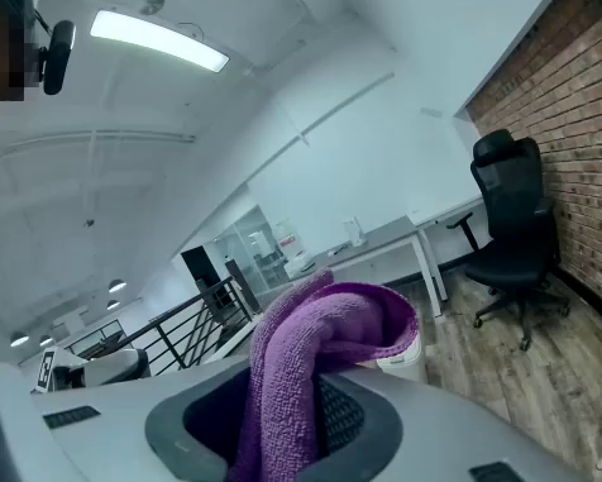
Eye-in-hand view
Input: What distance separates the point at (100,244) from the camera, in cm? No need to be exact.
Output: 325
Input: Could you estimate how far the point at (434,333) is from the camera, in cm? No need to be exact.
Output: 120
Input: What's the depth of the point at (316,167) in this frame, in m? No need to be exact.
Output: 2.23
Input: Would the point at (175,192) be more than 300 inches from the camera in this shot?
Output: No.
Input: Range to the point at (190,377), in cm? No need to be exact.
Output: 6
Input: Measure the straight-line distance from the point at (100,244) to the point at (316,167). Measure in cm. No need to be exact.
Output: 526
